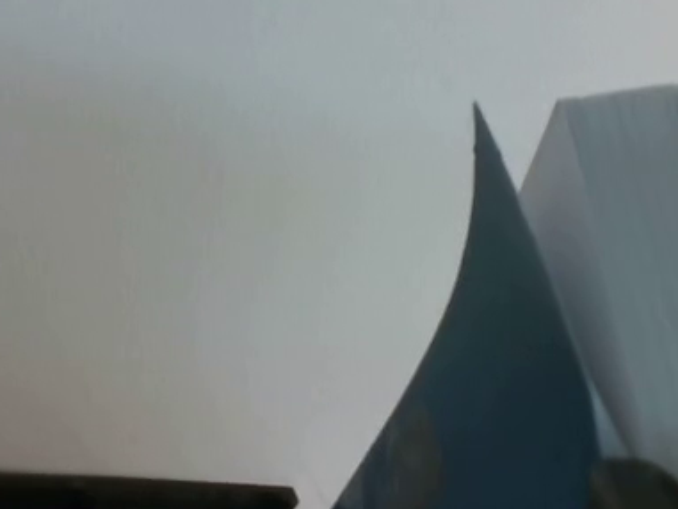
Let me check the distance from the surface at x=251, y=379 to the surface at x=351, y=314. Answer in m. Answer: 0.043 metres
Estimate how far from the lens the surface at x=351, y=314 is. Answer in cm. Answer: 37.9 centimetres
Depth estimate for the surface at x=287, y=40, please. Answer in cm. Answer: 31.3 centimetres
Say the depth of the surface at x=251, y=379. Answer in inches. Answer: 15.1 inches
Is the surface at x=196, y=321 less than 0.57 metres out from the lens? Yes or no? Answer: yes
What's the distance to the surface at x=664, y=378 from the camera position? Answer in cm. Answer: 11.3 centimetres
